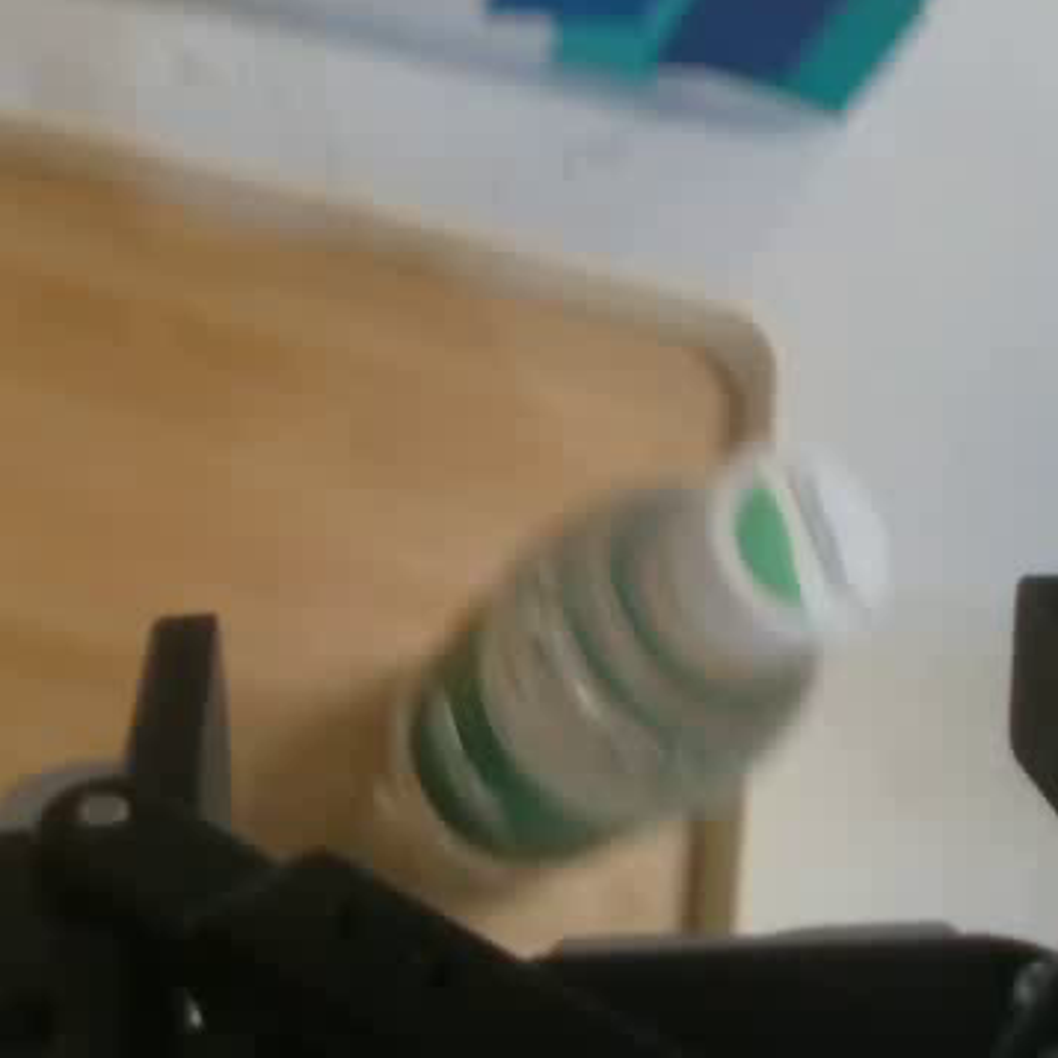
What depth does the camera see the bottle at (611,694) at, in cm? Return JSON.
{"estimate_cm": 34.6}
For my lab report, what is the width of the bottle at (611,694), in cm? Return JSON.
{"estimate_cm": 5.9}
